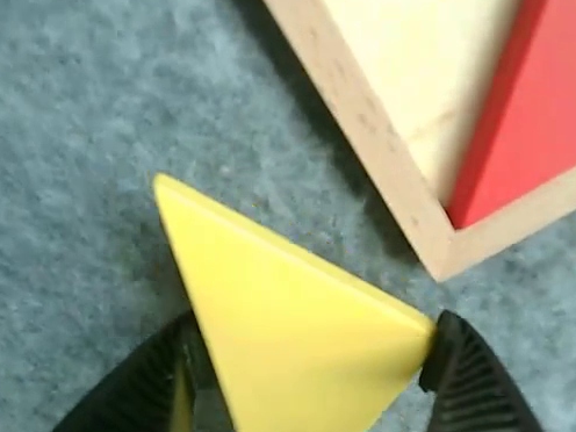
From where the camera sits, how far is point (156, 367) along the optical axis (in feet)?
0.322

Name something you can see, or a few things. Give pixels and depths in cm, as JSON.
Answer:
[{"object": "yellow triangle", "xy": [295, 342], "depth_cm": 10.5}]

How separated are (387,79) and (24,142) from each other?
7.8 cm

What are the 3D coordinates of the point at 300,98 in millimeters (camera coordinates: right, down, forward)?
(3, -25, 111)

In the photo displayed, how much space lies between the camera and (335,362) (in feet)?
0.356

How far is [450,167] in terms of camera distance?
0.377ft

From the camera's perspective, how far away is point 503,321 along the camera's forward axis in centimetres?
13.1

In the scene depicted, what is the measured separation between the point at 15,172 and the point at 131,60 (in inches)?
1.45

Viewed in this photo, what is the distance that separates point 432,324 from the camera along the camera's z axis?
0.370 feet

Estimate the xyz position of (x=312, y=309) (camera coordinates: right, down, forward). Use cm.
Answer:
(0.5, 1.8, 10.3)

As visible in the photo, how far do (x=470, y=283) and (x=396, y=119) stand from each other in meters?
0.046

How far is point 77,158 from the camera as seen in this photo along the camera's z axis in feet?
0.377

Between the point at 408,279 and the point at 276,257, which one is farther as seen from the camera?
the point at 408,279

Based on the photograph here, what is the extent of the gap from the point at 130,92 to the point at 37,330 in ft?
0.213

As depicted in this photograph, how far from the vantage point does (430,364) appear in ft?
0.359

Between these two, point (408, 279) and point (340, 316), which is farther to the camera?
point (408, 279)

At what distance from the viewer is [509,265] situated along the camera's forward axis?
0.412 feet
